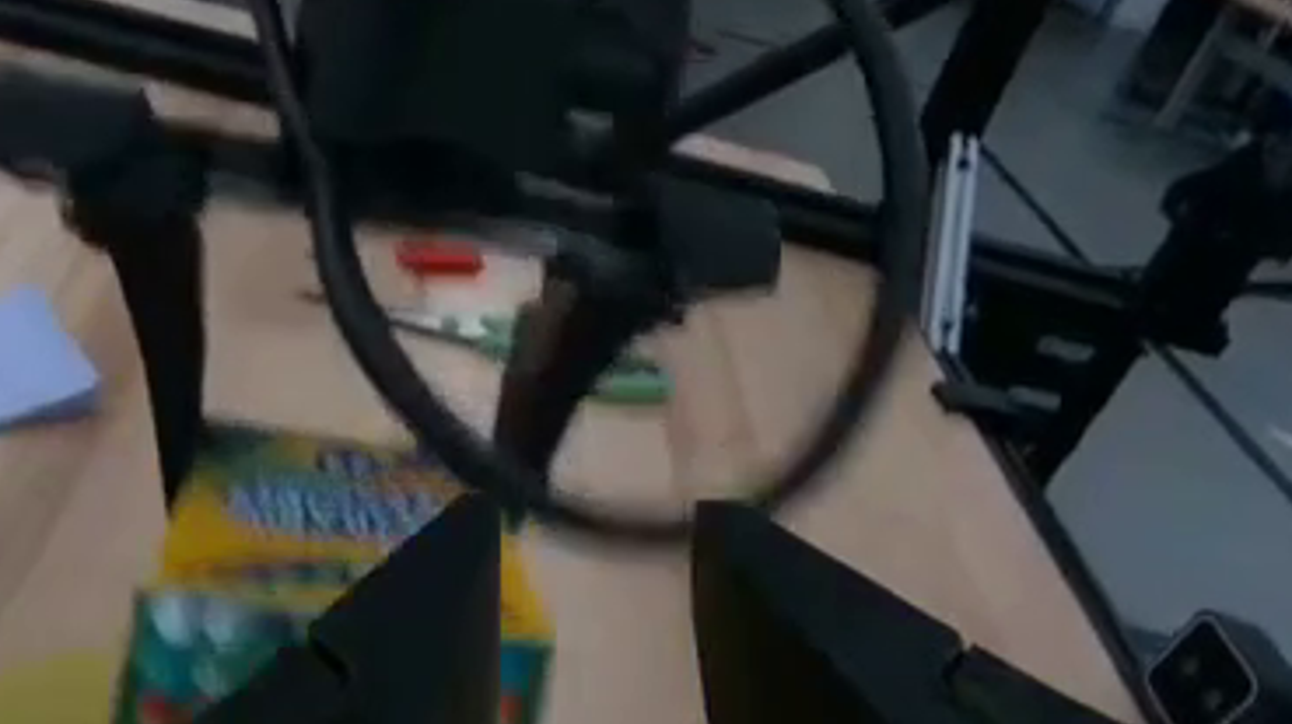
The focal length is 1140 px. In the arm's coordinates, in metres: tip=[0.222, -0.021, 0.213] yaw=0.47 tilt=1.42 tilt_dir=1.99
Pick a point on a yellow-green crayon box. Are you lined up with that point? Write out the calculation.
Yellow-green crayon box: at (302, 505)
Spot straight below the gripper: below the picture
Offset right in the picture ≈ -0.032 m
Offset up in the picture ≈ 0.107 m
Picture right, in the arm's axes = (cos(yaw), sin(yaw)) = (cos(0.47), sin(0.47)) = (0.892, 0.453)
Picture up, in the arm's axes = (-sin(yaw), cos(yaw)) = (-0.453, 0.892)
Move = offset right × picture right + offset up × picture up = -0.032 × (0.892, 0.453) + 0.107 × (-0.453, 0.892) = (-0.077, 0.081) m
Target = tip + move = (0.222, -0.021) + (-0.077, 0.081) = (0.145, 0.060) m
Distance to move = √((-0.077)² + 0.081²) = 0.112 m
Lined up (within 0.02 m)? 0.112 ≥ 0.02, so no
